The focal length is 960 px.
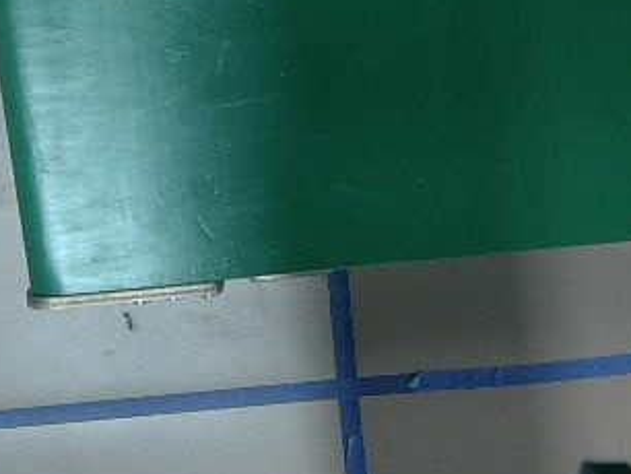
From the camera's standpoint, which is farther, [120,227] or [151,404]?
[151,404]

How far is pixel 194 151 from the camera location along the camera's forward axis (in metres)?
0.37

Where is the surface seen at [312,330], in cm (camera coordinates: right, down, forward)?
(-0.2, 4.5, 46.8)

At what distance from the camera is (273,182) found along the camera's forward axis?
374mm

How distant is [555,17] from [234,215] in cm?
14.3

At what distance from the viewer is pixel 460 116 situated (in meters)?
0.37

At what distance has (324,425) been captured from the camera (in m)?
0.48

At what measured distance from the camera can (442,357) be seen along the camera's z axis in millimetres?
476

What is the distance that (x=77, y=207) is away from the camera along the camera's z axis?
1.217 feet

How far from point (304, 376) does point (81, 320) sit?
0.11m

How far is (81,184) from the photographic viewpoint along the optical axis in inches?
14.53

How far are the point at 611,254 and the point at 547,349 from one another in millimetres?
54

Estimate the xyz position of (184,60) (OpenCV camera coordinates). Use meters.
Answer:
(-0.050, -0.068, 0.361)

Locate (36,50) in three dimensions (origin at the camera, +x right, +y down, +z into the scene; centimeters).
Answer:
(-10.7, -7.2, 35.5)

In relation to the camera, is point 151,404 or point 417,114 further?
point 151,404

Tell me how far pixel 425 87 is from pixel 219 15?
0.08 m

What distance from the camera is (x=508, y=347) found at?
47.6 cm

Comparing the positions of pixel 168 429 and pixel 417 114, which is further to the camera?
pixel 168 429

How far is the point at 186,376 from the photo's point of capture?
18.52 inches

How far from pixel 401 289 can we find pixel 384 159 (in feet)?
0.35

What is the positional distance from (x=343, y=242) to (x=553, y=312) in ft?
0.46
